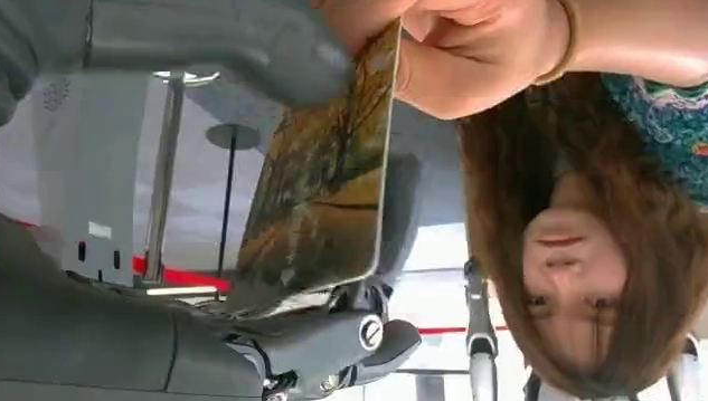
> The point at [41, 115] is how far from the point at [112, 125]? I need it in metres. Digits only.
0.17
> How far is it from the point at [126, 112] over to the point at [135, 98]? I need it in metres. Digits only.
0.05
> From this vantage point, how far off is the point at [126, 112]? I need it in metres. Digits only.
1.29
